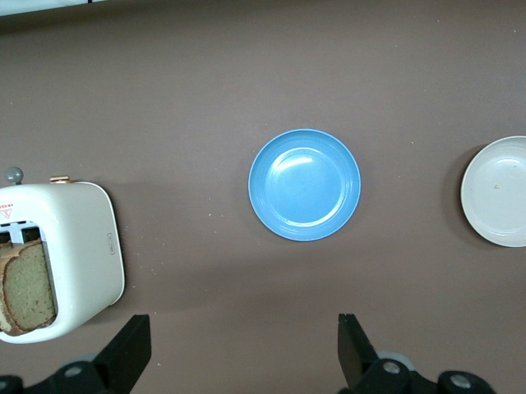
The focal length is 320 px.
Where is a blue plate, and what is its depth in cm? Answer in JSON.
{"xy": [304, 185], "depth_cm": 58.0}
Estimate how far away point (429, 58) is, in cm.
57.4
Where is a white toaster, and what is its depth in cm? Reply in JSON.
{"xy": [82, 245], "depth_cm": 47.6}
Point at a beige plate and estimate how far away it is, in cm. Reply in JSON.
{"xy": [496, 191], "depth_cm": 57.6}
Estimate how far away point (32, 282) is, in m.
0.41
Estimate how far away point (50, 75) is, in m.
0.58
